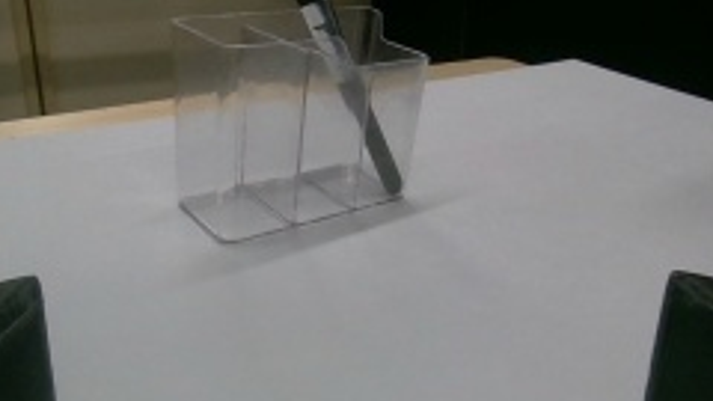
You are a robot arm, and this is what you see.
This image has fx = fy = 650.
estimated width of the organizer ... 13.2 cm
